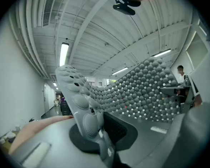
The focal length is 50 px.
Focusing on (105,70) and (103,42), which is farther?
(105,70)

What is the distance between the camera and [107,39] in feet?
4.423

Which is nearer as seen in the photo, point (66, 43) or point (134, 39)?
point (66, 43)

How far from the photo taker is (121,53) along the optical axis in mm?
1946

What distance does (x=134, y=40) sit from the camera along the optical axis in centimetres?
142.8

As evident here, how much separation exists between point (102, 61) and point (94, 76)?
54.36 inches

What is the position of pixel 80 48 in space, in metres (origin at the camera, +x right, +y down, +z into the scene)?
(-0.778, -1.176, 1.503)

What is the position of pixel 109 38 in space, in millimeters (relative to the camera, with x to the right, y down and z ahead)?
(142, -1346, 1331)

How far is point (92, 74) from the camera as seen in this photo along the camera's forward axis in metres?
3.557

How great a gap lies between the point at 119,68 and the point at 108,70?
76.1cm

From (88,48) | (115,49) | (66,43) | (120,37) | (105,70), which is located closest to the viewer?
(66,43)

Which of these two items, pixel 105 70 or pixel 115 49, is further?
pixel 105 70

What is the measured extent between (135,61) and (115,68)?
1.315 metres

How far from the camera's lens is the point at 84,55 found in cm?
185.9

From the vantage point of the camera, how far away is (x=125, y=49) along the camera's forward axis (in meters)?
1.793

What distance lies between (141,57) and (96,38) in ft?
8.116

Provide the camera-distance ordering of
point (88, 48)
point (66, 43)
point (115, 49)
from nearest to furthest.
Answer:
point (66, 43) < point (88, 48) < point (115, 49)

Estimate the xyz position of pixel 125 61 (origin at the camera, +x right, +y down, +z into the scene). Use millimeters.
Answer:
(1079, -1214, 2695)

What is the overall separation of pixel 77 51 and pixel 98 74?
2299 mm

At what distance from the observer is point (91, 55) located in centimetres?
198.3

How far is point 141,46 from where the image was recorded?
5.302ft

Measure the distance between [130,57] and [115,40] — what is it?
4.298 feet
